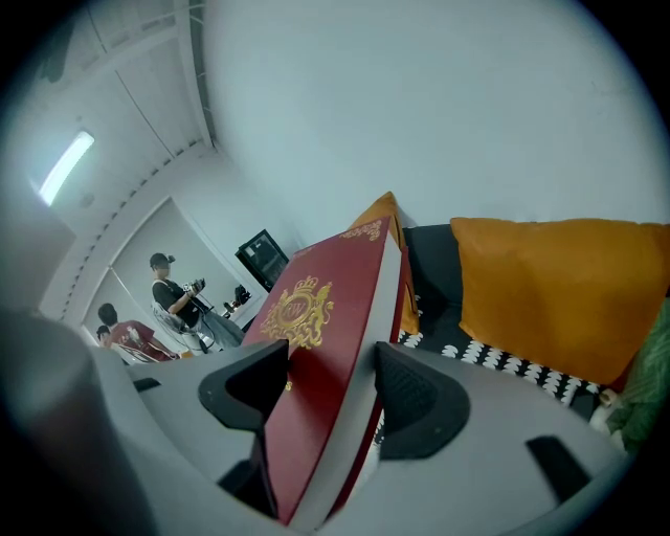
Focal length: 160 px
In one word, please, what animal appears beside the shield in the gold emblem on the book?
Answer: Lion
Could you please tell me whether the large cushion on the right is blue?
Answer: No, it's orange.
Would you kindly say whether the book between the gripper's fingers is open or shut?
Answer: Shut
what depth is point (314,296) at
A rough figure will do.
Answer: About 5 inches
In this picture, how far from the camera is the red cover at pixel (314,347)? A rough figure will do.
Answer: About 4 inches
